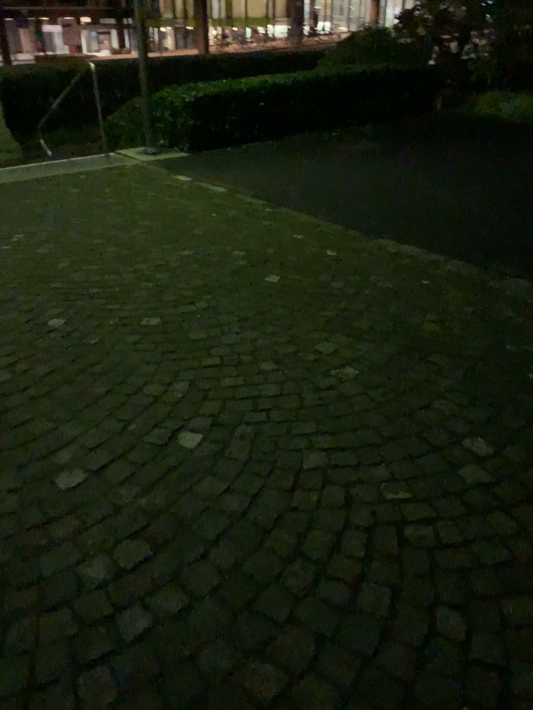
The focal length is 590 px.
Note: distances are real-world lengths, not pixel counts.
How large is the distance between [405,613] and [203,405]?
3.63ft

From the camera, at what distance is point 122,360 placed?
2.62 metres

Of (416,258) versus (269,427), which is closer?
(269,427)

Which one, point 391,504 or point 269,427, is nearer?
point 391,504

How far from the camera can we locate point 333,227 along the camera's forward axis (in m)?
4.23

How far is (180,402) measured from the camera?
2.32m

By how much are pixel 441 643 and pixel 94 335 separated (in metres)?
2.04

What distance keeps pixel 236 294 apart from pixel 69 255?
4.30 feet

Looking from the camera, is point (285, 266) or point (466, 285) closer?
point (466, 285)

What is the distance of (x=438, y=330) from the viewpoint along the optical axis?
282cm

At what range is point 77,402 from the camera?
2.34 meters

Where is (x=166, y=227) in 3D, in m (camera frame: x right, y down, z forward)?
(-0.73, -0.88, 4.34)

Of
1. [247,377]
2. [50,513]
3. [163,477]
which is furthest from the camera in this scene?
[247,377]

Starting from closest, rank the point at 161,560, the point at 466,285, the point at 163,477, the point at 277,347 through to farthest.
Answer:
the point at 161,560, the point at 163,477, the point at 277,347, the point at 466,285

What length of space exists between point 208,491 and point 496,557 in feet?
2.83

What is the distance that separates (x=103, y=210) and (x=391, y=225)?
7.55 ft

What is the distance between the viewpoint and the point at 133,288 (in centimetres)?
334

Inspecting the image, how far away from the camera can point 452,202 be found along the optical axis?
15.5 feet

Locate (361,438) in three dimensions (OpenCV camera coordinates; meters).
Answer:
(0.34, 0.32, 2.09)

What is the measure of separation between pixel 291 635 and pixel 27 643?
63cm

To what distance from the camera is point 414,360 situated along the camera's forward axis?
257cm

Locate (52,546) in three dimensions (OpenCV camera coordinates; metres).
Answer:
(-0.60, 0.57, 1.68)

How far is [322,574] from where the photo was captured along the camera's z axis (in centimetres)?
159
